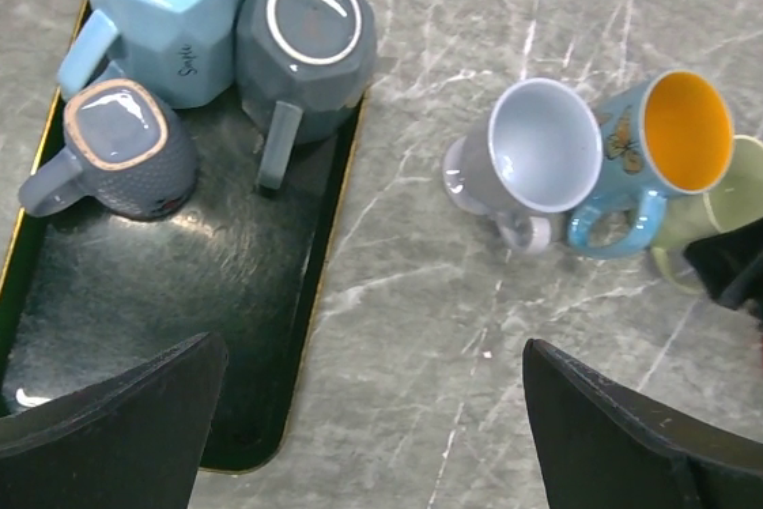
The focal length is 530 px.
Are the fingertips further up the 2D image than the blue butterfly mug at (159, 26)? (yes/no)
No.
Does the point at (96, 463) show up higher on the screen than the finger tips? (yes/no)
No.
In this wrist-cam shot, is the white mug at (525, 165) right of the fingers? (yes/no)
Yes.
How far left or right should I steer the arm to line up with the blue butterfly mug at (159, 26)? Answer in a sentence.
The off-center distance of the blue butterfly mug at (159, 26) from the gripper centerline is 0.111 m to the left.
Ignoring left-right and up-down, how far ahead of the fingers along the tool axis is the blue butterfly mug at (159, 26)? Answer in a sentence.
The approach depth from the fingertips to the blue butterfly mug at (159, 26) is about 0.180 m.
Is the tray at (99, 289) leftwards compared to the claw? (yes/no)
Yes.
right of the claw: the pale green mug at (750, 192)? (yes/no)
Yes.
